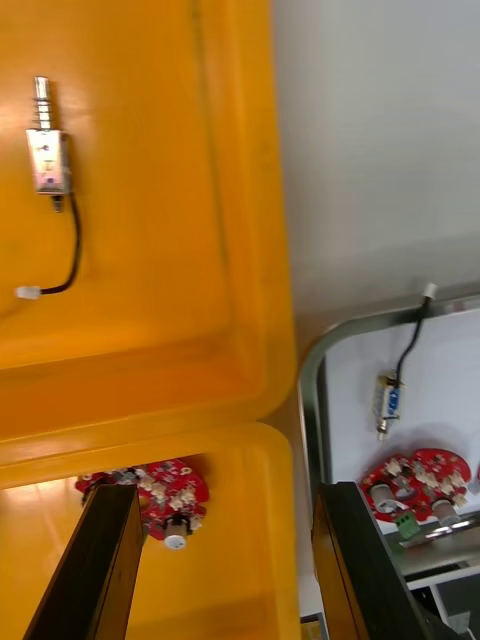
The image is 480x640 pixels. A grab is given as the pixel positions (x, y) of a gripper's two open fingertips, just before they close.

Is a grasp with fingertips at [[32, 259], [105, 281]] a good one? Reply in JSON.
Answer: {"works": true}

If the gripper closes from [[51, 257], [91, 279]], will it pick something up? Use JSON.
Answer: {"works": true}

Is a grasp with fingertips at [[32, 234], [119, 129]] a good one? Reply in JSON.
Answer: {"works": false, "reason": "slips"}

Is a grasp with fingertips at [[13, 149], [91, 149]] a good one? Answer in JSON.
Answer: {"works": true}

